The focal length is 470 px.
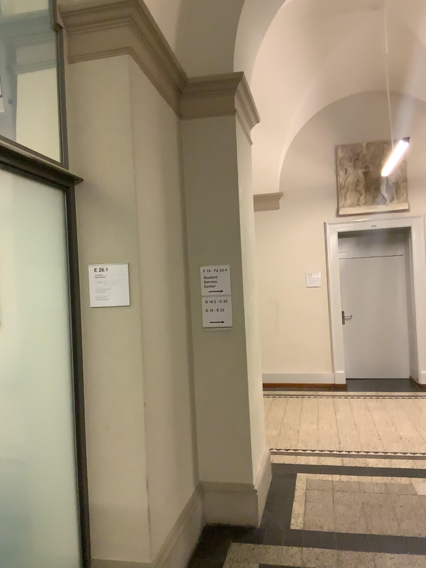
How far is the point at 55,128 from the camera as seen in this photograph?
2418 millimetres

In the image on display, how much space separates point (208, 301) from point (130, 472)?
1251mm

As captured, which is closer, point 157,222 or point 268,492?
point 157,222

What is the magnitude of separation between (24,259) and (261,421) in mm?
2040

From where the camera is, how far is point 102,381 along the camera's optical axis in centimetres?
236

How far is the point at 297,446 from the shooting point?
4.55 meters

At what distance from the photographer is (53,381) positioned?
7.13 feet

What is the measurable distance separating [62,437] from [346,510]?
2.11 metres

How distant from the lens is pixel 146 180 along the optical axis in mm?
2521

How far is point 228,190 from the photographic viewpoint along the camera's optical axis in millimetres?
3209

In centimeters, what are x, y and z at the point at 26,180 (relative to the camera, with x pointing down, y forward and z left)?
(-42, 203, 80)

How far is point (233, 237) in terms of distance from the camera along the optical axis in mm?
3232

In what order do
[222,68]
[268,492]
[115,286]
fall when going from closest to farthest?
[115,286], [222,68], [268,492]

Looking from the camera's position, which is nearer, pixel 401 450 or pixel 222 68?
pixel 222 68

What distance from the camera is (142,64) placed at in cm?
251

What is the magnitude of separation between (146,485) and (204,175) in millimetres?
1980

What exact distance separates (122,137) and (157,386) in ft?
4.25

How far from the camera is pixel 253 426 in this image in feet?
10.5

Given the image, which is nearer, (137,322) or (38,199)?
(38,199)

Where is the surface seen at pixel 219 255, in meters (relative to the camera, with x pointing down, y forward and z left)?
(-0.15, 3.23, -0.05)

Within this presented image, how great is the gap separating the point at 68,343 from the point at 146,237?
667 millimetres

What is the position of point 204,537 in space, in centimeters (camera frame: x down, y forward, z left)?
(165, 302, 5)

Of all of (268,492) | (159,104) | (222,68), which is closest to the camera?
(159,104)
